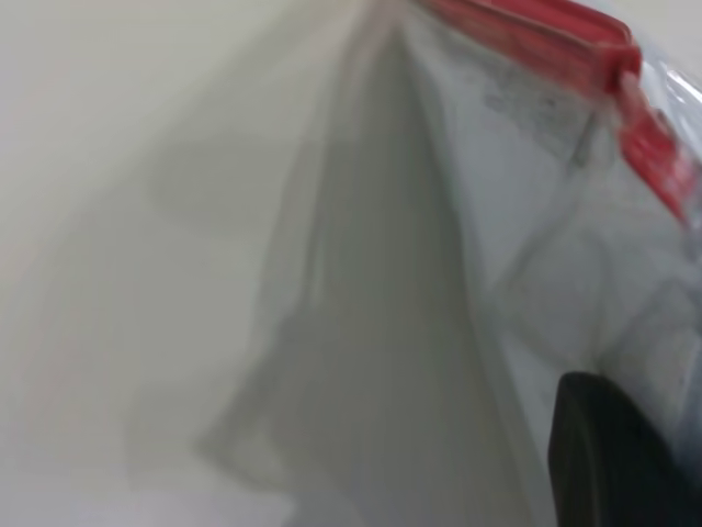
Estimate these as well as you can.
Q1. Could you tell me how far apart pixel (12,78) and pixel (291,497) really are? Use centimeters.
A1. Just about 15.7 cm.

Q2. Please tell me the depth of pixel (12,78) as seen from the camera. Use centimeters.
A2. 21.7 cm or so.

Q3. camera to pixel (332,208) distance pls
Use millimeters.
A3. About 238 mm.

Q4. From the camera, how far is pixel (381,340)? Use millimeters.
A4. That's 221 mm.

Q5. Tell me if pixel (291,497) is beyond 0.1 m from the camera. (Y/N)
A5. Y

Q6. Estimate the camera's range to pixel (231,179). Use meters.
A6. Approximately 0.229 m.

